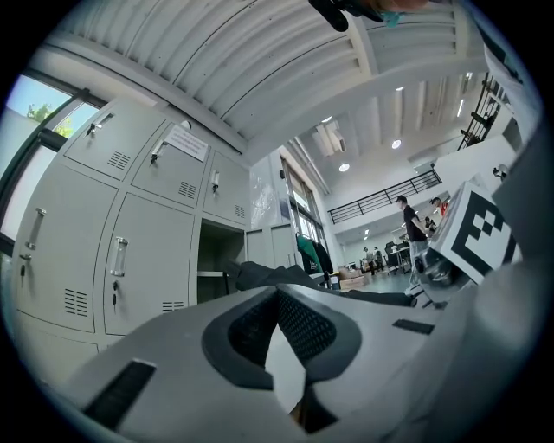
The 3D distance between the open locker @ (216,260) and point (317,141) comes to 5.4 m.
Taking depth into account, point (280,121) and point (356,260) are 6.4 m apart.
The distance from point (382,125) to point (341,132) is 1.9 m.
